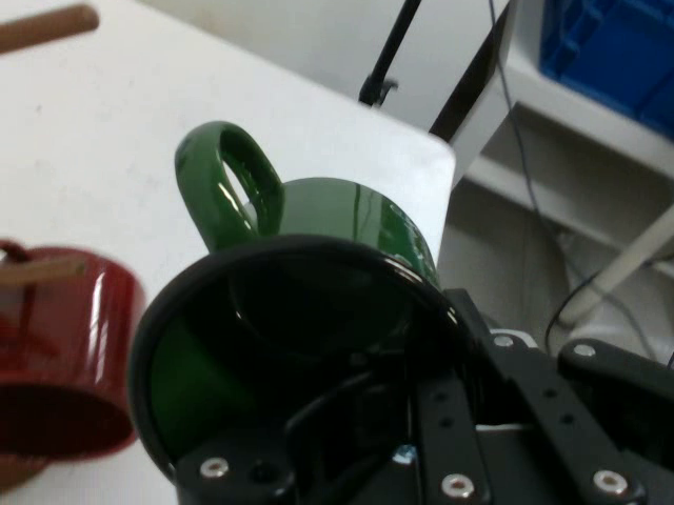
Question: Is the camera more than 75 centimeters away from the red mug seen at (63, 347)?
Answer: nope

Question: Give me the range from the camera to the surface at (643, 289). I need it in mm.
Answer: around 1377 millimeters

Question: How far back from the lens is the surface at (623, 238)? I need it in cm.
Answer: around 124.3 centimeters

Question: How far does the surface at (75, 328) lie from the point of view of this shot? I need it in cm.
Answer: around 31.4 centimeters

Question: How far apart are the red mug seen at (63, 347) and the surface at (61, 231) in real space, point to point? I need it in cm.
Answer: around 21.1 centimeters

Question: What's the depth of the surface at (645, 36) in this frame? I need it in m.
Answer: around 0.942 meters

